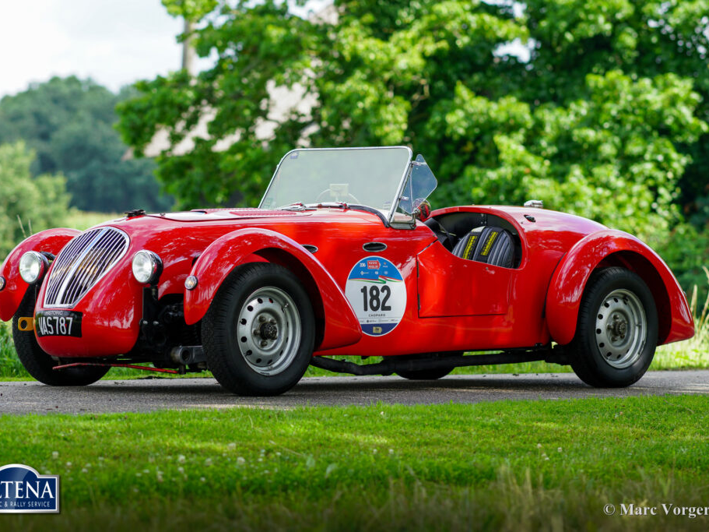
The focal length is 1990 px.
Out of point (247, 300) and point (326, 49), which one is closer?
point (247, 300)

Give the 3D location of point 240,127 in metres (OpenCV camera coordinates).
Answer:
(-2.77, -3.38, 48.52)

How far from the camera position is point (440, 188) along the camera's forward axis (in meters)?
46.9

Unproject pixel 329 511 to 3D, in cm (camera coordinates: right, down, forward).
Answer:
(-9, 85, 689)

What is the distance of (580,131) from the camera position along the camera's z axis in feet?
142

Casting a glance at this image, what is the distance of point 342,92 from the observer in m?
43.4

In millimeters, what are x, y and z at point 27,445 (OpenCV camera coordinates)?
(-1442, 790, 8774)

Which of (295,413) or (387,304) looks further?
(387,304)

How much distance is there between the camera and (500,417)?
38.2 ft

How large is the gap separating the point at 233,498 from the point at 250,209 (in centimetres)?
899

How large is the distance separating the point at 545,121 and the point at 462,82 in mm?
4927

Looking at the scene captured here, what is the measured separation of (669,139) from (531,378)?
26743mm

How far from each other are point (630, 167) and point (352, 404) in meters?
31.9

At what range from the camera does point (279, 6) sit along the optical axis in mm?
50710

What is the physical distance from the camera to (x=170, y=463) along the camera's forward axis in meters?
8.19

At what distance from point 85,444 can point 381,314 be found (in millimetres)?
6336

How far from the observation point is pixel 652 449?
9796 mm

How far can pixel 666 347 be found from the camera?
2783 cm

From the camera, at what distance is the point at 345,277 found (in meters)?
14.8

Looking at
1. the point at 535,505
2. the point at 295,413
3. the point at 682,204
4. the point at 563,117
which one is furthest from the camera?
the point at 682,204

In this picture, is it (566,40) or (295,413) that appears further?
(566,40)

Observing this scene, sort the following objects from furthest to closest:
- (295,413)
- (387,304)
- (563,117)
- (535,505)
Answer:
(563,117) > (387,304) > (295,413) > (535,505)

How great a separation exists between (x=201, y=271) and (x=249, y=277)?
0.42 meters
